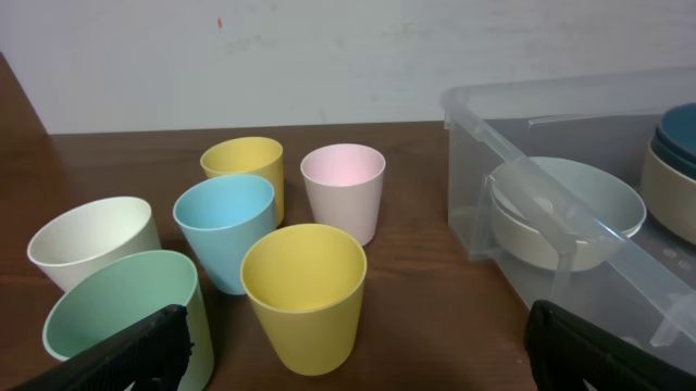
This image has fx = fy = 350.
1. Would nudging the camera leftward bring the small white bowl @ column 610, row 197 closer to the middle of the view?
no
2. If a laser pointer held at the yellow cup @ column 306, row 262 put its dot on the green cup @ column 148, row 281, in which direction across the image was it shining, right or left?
left
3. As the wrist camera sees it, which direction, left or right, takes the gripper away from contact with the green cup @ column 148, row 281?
right
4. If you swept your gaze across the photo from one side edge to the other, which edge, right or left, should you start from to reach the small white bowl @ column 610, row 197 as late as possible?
left
